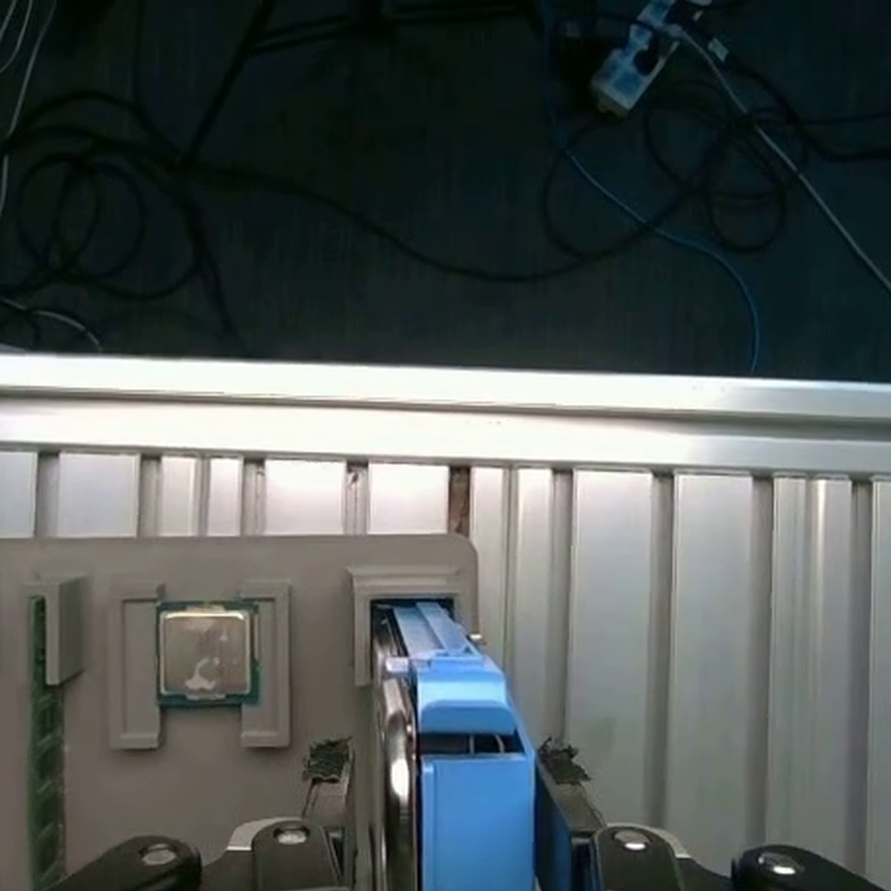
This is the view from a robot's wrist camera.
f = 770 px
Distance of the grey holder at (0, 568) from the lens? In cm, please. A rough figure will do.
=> 29 centimetres
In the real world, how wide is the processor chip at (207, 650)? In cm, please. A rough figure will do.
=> 4 centimetres
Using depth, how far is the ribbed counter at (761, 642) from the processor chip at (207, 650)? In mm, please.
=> 213 millimetres
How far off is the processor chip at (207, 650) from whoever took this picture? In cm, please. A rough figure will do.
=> 28 centimetres
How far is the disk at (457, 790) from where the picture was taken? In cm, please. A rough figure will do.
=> 14 centimetres
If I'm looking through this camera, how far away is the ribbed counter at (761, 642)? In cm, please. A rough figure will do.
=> 30 centimetres
